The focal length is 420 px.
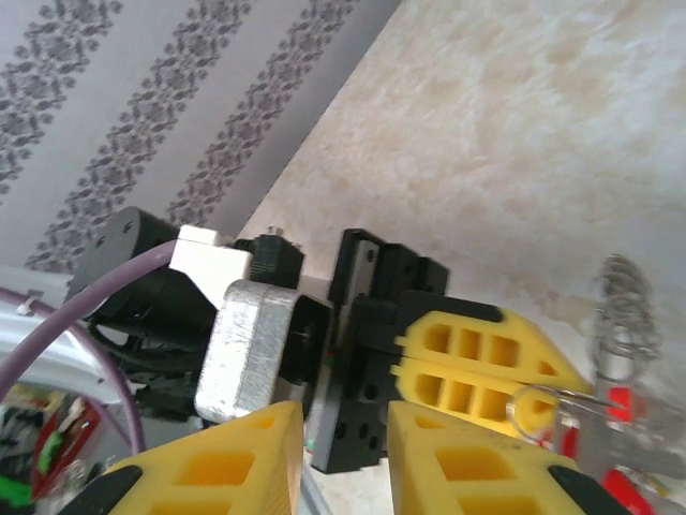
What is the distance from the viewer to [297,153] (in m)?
0.709

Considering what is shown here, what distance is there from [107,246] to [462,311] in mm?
162

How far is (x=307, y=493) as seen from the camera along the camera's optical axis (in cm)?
42.1

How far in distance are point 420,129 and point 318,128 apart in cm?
22.4

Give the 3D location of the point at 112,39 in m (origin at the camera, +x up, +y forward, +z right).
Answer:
(0.306, 0.573, -0.318)

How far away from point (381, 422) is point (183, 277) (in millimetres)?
108

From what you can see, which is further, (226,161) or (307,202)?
(226,161)

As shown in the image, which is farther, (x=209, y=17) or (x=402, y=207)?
(x=209, y=17)

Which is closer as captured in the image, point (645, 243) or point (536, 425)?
point (536, 425)

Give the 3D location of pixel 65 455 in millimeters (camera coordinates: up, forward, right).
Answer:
(-375, 809, -538)

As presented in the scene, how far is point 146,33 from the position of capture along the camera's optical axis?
0.589 meters

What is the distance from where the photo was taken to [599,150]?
362 mm

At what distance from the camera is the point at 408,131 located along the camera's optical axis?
1.773 ft

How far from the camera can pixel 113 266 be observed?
18.6 cm

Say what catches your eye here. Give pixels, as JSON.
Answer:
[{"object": "red key", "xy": [617, 405]}]

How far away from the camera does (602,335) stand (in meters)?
0.303

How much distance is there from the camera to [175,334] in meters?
0.196

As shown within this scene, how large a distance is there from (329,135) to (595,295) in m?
0.465
